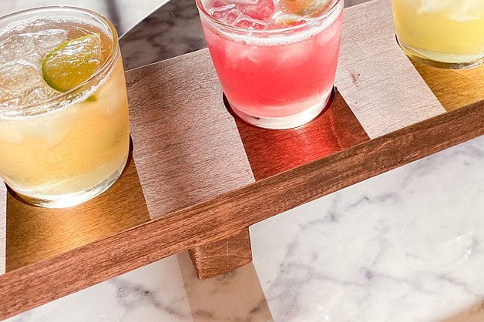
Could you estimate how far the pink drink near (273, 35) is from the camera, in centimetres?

45.2cm

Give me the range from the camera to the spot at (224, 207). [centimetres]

47.2cm

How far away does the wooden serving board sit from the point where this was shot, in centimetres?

47.9cm

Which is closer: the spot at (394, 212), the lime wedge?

the lime wedge

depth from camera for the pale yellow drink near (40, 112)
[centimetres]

42.8cm

